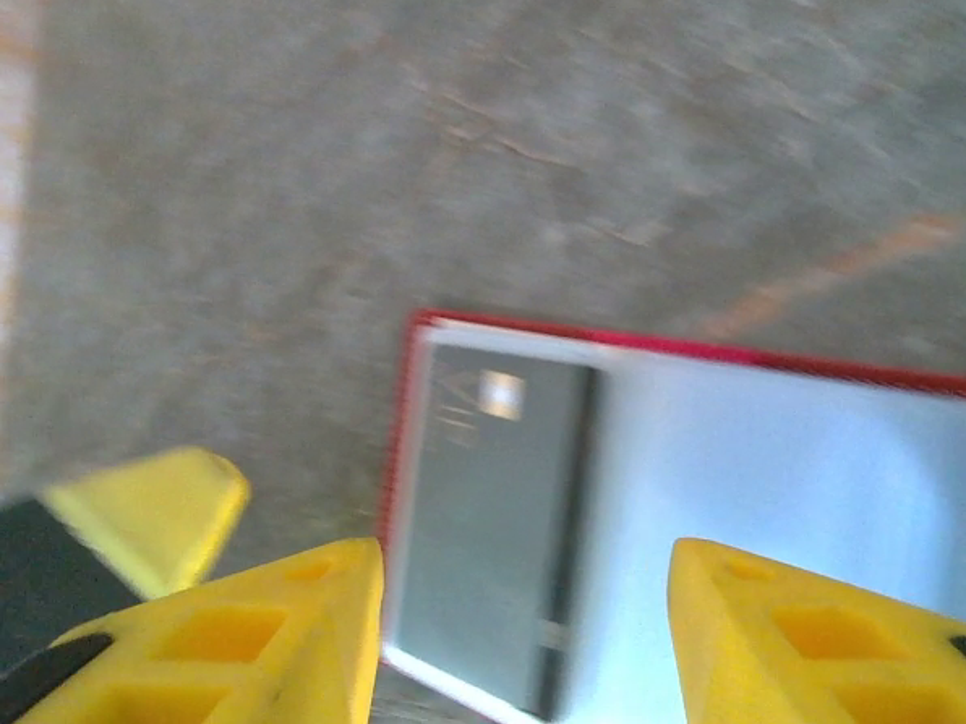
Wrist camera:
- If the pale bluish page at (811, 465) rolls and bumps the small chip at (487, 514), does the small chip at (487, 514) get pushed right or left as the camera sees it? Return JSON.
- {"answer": "left"}
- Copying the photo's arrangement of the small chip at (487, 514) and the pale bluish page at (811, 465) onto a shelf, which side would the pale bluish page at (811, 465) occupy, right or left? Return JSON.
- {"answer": "right"}
